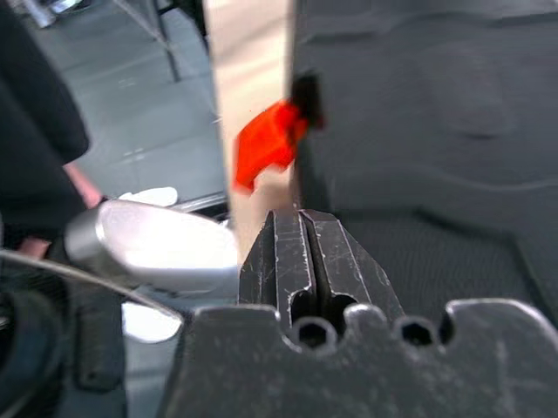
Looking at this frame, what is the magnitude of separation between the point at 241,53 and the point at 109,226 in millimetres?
206

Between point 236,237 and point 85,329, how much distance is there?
180mm

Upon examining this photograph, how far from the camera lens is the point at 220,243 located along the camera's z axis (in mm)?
418

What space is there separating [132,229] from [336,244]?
0.32 meters

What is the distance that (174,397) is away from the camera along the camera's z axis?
0.04 meters

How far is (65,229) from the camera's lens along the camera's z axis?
1.155 ft

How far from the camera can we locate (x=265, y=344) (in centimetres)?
4.9

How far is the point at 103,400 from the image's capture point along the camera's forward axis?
0.26 m

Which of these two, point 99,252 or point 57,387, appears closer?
point 57,387

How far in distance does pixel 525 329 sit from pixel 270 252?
44 mm

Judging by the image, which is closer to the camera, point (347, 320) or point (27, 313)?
point (347, 320)

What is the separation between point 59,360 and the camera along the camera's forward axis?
0.807 feet

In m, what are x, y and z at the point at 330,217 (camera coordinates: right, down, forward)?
(0.013, 0.002, 0.084)

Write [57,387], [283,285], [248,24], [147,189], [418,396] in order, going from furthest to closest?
[147,189]
[248,24]
[57,387]
[283,285]
[418,396]

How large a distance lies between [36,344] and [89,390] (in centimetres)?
5.2

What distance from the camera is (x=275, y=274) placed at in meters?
0.07

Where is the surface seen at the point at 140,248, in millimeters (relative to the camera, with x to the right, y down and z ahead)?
(-135, 40, 347)

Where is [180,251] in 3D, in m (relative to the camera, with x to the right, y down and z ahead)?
(-0.103, 0.047, 0.376)

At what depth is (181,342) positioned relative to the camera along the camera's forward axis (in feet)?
0.16

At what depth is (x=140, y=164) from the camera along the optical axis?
1.29 meters

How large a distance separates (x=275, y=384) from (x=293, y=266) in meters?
0.03

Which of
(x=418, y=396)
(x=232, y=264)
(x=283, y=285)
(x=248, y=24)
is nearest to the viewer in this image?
(x=418, y=396)

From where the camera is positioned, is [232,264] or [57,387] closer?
[57,387]
